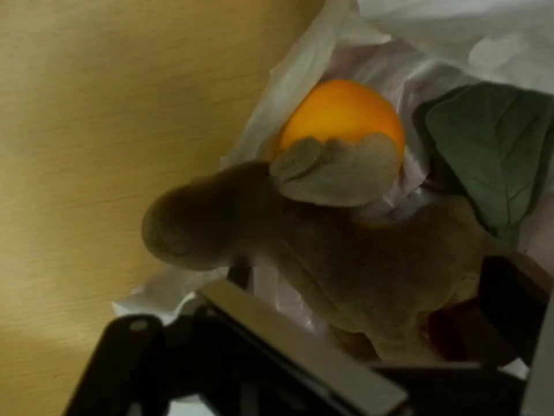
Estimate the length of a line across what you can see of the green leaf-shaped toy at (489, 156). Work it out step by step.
True size: about 8.1 cm
Edge pixels: (416, 130), (545, 176)
Size in pixels = sqrt((545 - 416)^2 + (176 - 130)^2) = 137 px
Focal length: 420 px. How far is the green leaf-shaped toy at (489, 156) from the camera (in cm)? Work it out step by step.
Depth = focal length * true size / size in pixels = 420 * 8.1 / 137 = 24.8 cm
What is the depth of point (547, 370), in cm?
8.3
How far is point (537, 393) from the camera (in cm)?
7.5
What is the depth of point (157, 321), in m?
0.104
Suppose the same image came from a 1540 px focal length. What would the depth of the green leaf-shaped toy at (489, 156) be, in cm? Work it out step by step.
Depth = focal length * true size / size in pixels = 1540 * 8.1 / 137 = 91.1 cm
